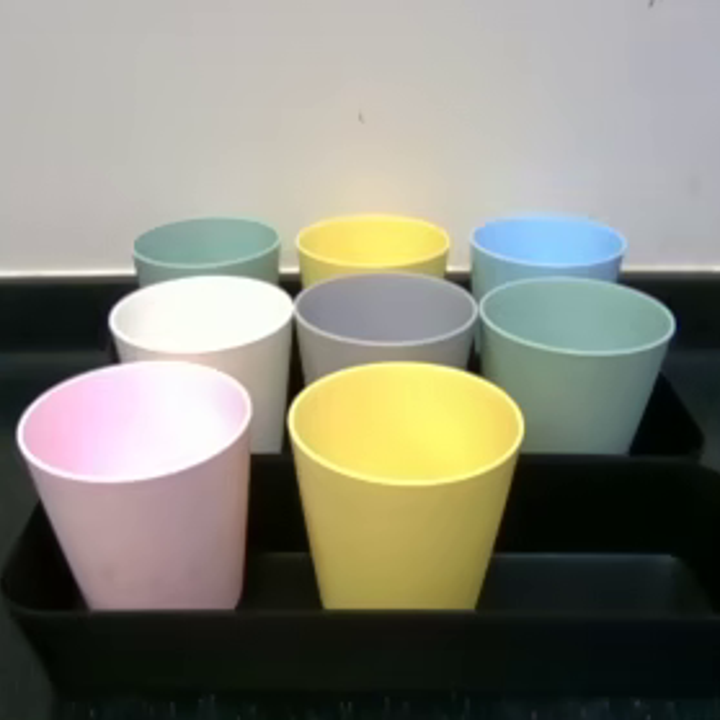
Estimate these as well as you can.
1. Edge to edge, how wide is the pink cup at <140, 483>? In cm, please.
Best guess: 6.6 centimeters.
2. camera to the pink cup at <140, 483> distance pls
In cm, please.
It's about 23.7 centimeters away.
